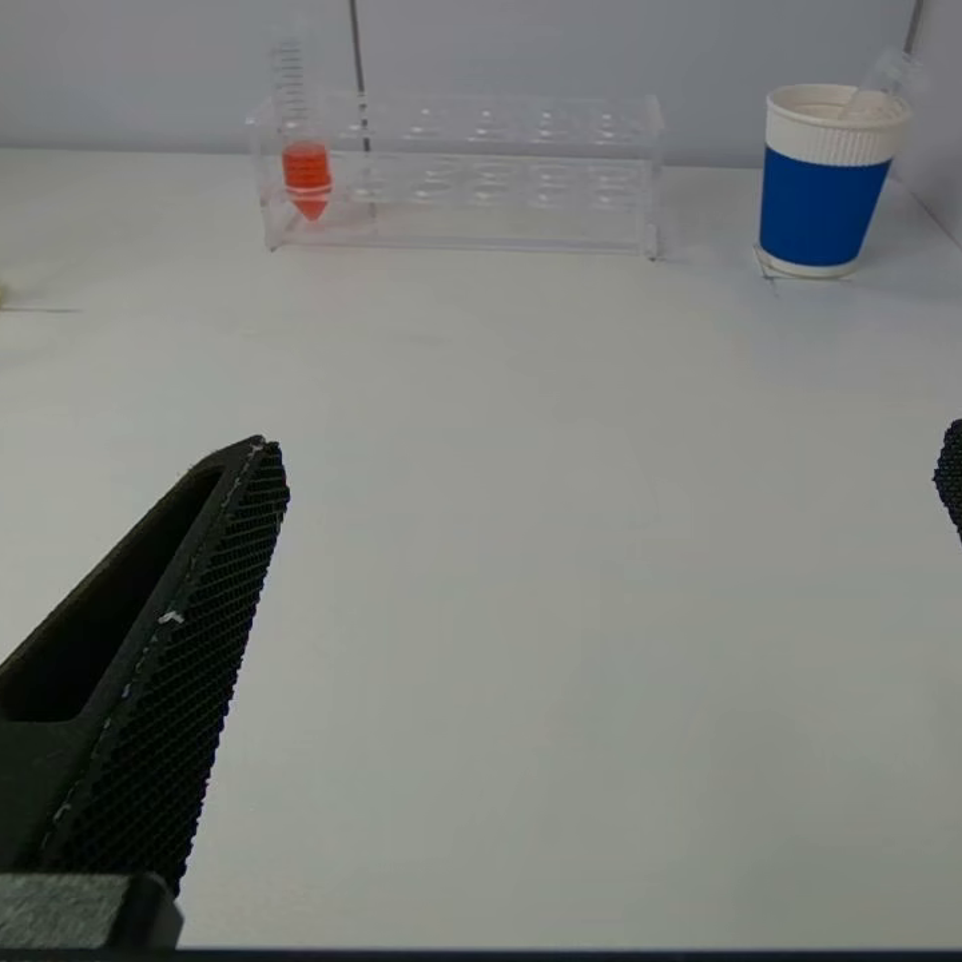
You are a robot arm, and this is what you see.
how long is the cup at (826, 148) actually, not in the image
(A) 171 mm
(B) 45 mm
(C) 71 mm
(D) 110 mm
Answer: D
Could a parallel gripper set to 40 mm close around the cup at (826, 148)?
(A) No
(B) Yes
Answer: A
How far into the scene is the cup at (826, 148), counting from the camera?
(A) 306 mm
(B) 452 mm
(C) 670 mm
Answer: B
